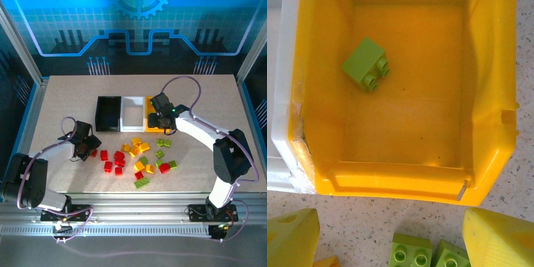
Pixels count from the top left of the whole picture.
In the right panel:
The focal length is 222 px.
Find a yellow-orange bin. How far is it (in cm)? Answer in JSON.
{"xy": [397, 183], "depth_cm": 15.3}
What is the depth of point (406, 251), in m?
0.169
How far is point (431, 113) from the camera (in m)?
0.190
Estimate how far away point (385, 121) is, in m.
0.193
